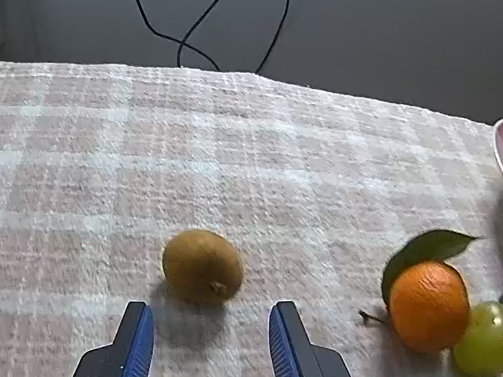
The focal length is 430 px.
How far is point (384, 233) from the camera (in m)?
0.202
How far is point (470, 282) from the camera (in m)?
0.190
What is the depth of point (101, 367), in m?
0.087
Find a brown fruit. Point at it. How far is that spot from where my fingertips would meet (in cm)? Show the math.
Where the fingertips would meet: at (211, 315), depth ≈ 13.1 cm
Brown fruit: at (202, 264), depth ≈ 14.5 cm
Ahead = object depth − fingertip depth = 14.5 − 13.1 = 1.4 cm
Right of the fingertips ≈ -0.3 cm
Down from the fingertips ≈ -1.4 cm
Distance = √(ahead² + right² + down²) = √(1.4² + (-0.3)² + (-1.4)²) = 2.0 cm
